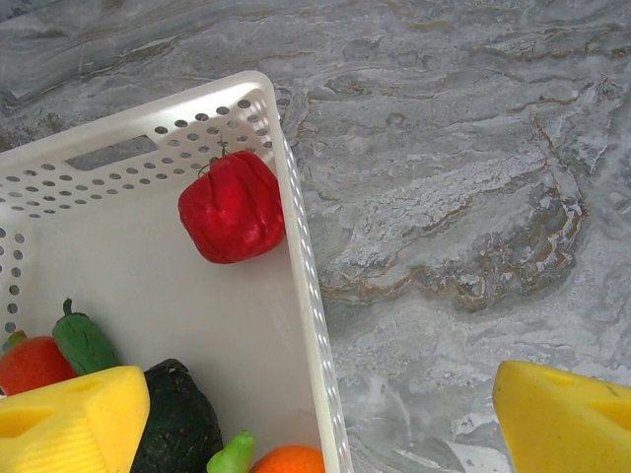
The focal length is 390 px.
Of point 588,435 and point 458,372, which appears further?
point 458,372

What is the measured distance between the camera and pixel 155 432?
0.208 metres

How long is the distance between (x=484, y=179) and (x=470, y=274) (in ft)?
0.222

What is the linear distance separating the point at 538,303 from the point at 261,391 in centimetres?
18.3

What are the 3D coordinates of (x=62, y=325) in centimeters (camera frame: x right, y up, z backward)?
(-18.2, -6.3, -27.2)

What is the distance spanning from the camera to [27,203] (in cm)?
30.2

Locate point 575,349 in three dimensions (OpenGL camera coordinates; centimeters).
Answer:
(14.9, -6.5, -22.0)

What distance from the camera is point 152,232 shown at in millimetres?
310

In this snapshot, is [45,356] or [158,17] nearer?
[45,356]

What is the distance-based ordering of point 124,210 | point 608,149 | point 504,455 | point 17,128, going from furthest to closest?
point 17,128 → point 124,210 → point 608,149 → point 504,455

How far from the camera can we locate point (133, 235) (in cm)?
31.3

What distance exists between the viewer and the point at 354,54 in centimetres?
32.2

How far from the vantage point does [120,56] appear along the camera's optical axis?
39.0 cm

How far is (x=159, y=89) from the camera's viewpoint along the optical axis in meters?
0.362

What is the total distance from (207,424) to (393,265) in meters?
0.150

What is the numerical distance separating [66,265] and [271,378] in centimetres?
20.3

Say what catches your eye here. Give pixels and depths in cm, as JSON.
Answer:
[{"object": "black avocado", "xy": [182, 418], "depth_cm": 21.2}, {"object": "red pepper", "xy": [232, 205], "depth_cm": 22.1}]

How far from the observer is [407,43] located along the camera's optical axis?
31.3cm
